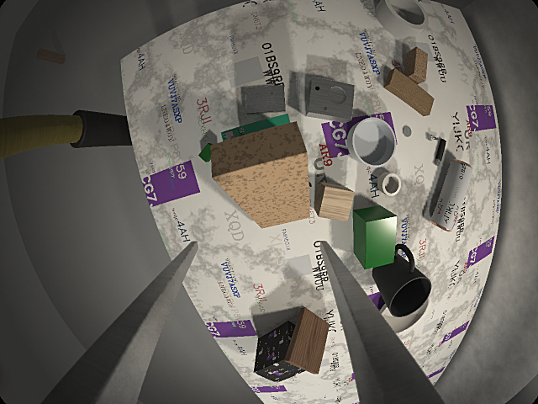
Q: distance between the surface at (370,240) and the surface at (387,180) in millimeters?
approximately 114 mm
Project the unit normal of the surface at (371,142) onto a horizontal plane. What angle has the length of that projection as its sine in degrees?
approximately 0 degrees
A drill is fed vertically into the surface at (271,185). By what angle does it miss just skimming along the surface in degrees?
approximately 35 degrees
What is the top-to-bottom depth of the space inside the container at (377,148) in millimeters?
approximately 26 mm
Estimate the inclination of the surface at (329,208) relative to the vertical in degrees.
approximately 90 degrees
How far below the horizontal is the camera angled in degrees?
approximately 76 degrees
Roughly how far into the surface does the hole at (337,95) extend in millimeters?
approximately 3 mm
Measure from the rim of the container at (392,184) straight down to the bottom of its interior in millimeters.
approximately 19 mm
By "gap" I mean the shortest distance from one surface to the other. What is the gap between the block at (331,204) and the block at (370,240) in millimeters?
approximately 22 mm
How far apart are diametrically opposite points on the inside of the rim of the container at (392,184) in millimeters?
approximately 29 mm
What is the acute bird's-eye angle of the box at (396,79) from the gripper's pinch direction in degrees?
approximately 25 degrees
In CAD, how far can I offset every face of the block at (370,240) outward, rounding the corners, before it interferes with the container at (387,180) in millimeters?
approximately 22 mm
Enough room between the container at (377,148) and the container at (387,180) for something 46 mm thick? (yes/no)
no
